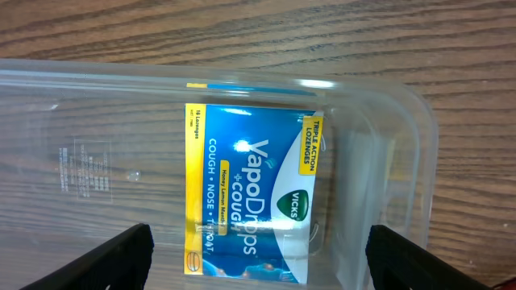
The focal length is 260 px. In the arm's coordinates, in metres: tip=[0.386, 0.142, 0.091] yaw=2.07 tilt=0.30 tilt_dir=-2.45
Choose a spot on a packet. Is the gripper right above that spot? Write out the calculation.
Packet: at (253, 144)
Going straight down, the gripper lands at: (261, 189)
Offset right in the picture ≈ -0.006 m
Offset up in the picture ≈ 0.027 m
Picture right, in the arm's axes = (cos(yaw), sin(yaw)) = (cos(2.07), sin(2.07)) = (-0.479, 0.878)
Picture up, in the arm's axes = (-sin(yaw), cos(yaw)) = (-0.878, -0.479)
Move = offset right × picture right + offset up × picture up = -0.006 × (-0.479, 0.878) + 0.027 × (-0.878, -0.479) = (-0.021, -0.018) m
Goal = tip + move = (0.386, 0.142) + (-0.021, -0.018) = (0.365, 0.124) m
Distance to move = √((-0.021)² + (-0.018)²) = 0.028 m
Lined up (within 0.02 m)? 0.028 ≥ 0.02, so no
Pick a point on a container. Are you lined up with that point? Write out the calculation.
Container: at (102, 109)
Going straight down, the gripper lands at: (261, 189)
Offset right in the picture ≈ -0.124 m
Offset up in the picture ≈ 0.046 m
Picture right, in the arm's axes = (cos(yaw), sin(yaw)) = (cos(2.07), sin(2.07)) = (-0.479, 0.878)
Picture up, in the arm's axes = (-sin(yaw), cos(yaw)) = (-0.878, -0.479)
Move = offset right × picture right + offset up × picture up = -0.124 × (-0.479, 0.878) + 0.046 × (-0.878, -0.479) = (0.019, -0.131) m
Goal = tip + move = (0.386, 0.142) + (0.019, -0.131) = (0.405, 0.011) m
Distance to move = √(0.019² + (-0.131)²) = 0.132 m
Lined up (within 0.02 m)? 0.132 ≥ 0.02, so no
